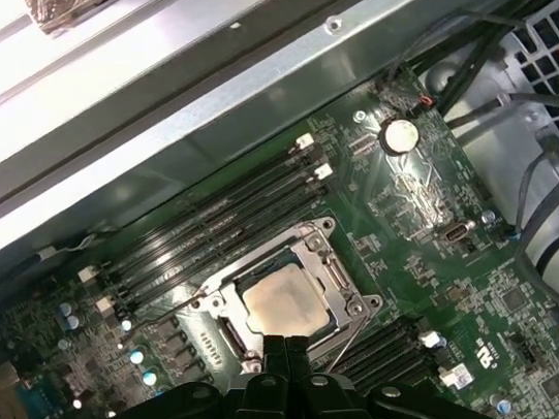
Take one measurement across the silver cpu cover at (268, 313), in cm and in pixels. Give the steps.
True size ≈ 8.2 cm
Opposite edges: (225, 339), (344, 269)
Size in the image = √((344 − 225)² + (339 − 269)²) = 138 px
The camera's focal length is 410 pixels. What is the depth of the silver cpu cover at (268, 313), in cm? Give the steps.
Distance from the camera = focal length × true size ÷ size in the image = 410 × 8.2 ÷ 138 = 24.4 cm
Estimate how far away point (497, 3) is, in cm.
25.3
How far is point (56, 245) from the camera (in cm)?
21.0
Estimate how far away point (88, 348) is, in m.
0.249
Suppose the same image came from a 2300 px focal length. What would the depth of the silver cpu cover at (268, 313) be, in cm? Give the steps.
Distance from the camera = focal length × true size ÷ size in the image = 2300 × 8.2 ÷ 138 = 136.7 cm
